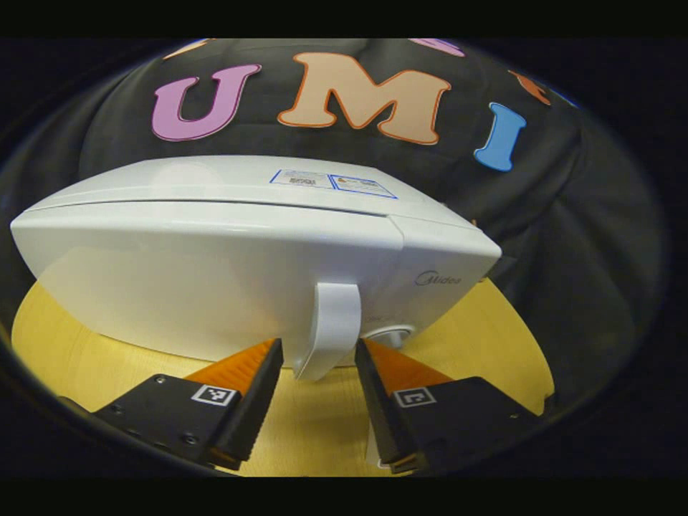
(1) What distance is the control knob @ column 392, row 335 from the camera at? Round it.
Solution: That's 19 centimeters.
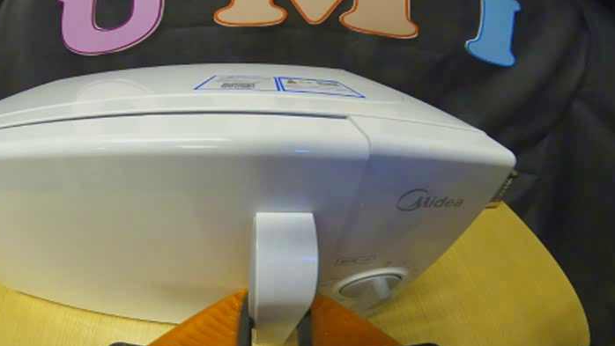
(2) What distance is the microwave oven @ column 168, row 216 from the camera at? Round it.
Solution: That's 11 centimeters.
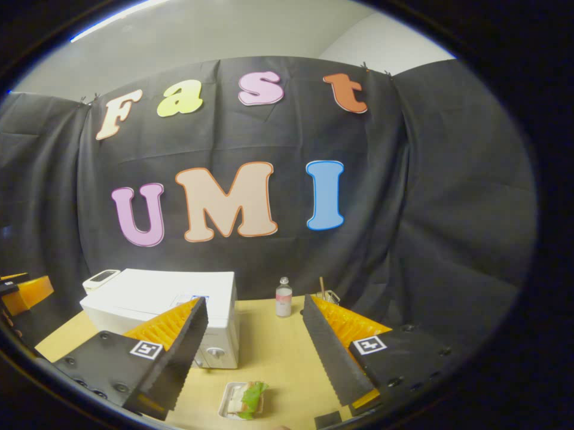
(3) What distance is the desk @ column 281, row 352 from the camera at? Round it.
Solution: That's 45 centimeters.
